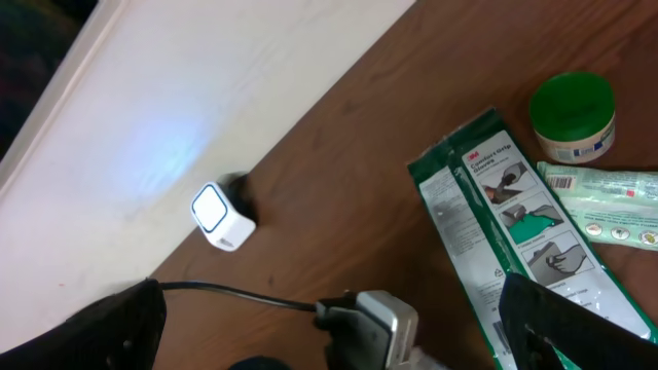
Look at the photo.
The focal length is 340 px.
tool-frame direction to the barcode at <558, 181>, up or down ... down
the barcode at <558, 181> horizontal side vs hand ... right
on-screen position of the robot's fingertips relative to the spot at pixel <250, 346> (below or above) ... above
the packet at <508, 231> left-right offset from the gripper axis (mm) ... right 200
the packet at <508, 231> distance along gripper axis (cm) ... 24.1
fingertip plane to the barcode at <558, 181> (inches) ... 9.9
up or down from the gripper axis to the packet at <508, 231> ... down
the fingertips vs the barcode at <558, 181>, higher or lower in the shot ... lower
